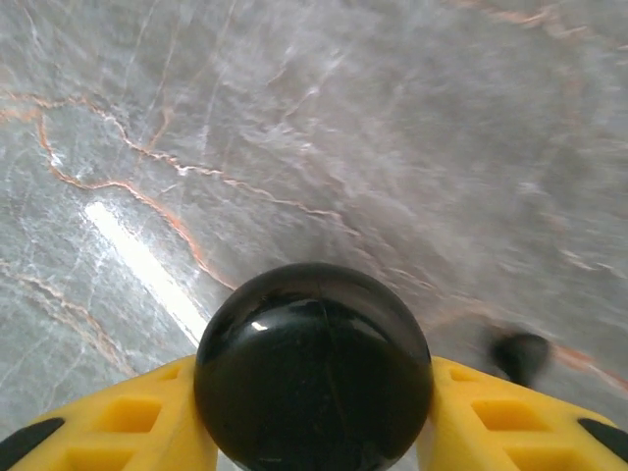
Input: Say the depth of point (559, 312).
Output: ~12.0 centimetres.
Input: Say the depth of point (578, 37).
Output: ~11.8 centimetres.
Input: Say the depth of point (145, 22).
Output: ~11.8 centimetres.
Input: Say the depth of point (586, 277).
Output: ~12.0 centimetres.
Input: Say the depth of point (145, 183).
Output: ~11.9 centimetres.
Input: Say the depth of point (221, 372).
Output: ~7.0 centimetres.
